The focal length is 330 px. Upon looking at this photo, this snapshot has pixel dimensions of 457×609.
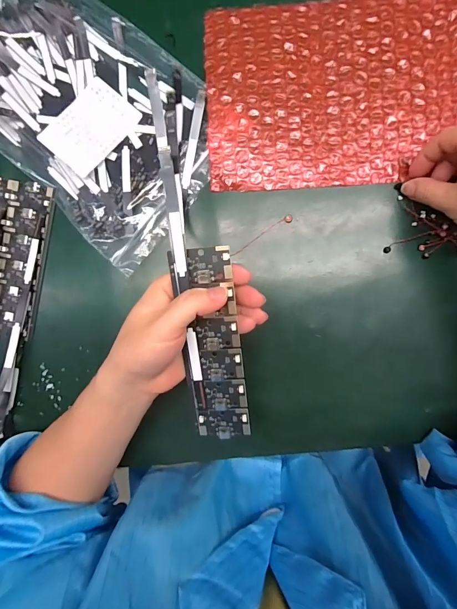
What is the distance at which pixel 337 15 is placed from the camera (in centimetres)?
24.7

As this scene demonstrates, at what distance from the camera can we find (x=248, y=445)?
10.71 inches

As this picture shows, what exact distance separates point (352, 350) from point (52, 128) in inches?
11.66

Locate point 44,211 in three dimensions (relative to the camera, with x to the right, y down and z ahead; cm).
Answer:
(-15.6, -7.9, 27.8)

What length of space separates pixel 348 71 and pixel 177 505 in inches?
13.64

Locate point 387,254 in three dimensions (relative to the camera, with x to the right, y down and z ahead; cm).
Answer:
(12.3, -3.9, 25.2)

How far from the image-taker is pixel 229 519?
9.20 inches

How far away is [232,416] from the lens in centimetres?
23.0

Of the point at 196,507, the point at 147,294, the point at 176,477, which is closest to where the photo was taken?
the point at 147,294

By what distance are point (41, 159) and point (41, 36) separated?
3.84 inches

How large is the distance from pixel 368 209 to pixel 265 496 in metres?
0.248

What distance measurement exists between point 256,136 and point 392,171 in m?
0.107

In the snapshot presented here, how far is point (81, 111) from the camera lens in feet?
0.860

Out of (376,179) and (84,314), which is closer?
(376,179)

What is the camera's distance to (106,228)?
261mm

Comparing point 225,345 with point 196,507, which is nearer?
point 225,345

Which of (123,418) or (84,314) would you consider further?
(84,314)

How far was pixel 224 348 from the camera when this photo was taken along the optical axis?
0.704ft

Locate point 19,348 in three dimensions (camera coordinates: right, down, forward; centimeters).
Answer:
(-17.9, 3.7, 28.0)

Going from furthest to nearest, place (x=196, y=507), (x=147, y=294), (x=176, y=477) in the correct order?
(x=176, y=477)
(x=196, y=507)
(x=147, y=294)

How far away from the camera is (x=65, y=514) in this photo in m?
0.219

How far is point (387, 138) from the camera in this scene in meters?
0.248

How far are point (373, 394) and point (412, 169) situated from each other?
17.2 centimetres
